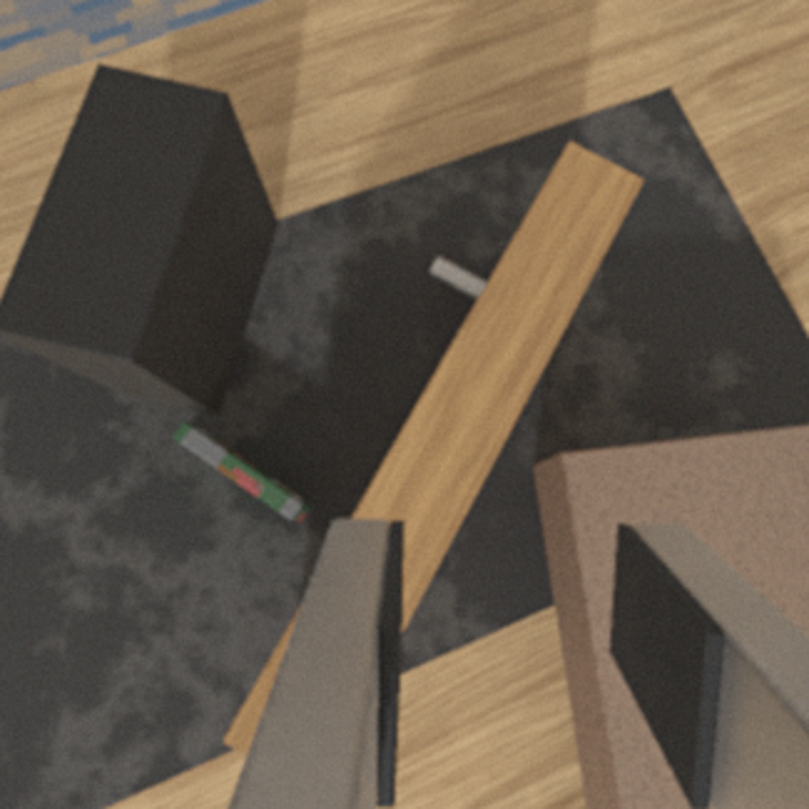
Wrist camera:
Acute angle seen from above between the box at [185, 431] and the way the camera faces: 59 degrees
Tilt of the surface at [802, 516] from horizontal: 0 degrees
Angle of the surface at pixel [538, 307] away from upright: 90 degrees
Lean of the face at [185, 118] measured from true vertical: 90 degrees
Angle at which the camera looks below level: 79 degrees
